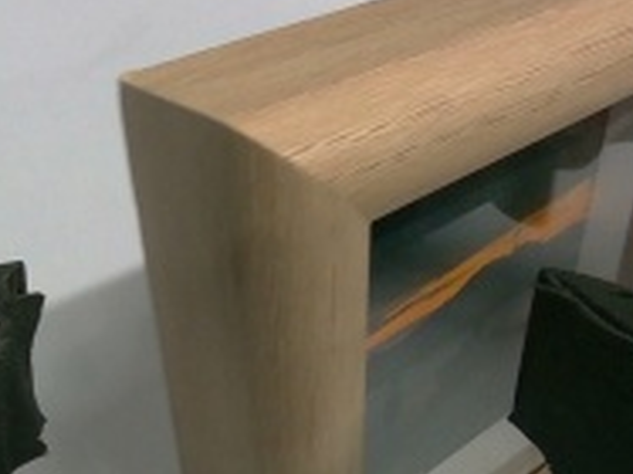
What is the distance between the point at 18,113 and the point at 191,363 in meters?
0.174

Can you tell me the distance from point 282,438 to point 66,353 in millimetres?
108

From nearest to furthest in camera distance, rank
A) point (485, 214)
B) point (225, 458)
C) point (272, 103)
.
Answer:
point (272, 103) < point (225, 458) < point (485, 214)

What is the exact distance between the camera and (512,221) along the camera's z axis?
0.132 meters

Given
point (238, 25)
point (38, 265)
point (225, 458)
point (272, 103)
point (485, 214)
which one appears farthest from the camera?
point (238, 25)

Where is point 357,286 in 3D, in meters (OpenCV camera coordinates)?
(0.005, 0.006, 0.092)

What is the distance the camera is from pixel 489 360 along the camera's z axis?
13.8 cm

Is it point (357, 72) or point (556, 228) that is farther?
point (556, 228)

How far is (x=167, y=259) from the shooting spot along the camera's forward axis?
0.276 ft

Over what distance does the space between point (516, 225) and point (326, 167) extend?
6.2 centimetres

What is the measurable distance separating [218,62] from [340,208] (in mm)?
21

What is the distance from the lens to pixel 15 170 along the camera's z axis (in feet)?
0.735

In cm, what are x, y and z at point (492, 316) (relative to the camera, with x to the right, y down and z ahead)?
(2.9, 1.4, 12.9)

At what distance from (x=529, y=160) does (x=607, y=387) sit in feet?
0.143

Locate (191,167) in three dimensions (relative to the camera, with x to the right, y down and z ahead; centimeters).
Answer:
(-1.4, -0.8, 8.2)

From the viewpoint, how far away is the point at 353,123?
0.085 m

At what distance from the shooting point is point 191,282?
0.095 metres

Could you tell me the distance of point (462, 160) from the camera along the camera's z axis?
97 millimetres

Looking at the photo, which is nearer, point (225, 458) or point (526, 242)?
point (225, 458)

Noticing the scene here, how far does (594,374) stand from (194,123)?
0.177ft

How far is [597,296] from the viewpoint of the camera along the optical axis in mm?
93

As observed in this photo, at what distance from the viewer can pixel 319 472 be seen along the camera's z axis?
0.102 metres

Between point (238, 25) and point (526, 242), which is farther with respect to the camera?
point (238, 25)
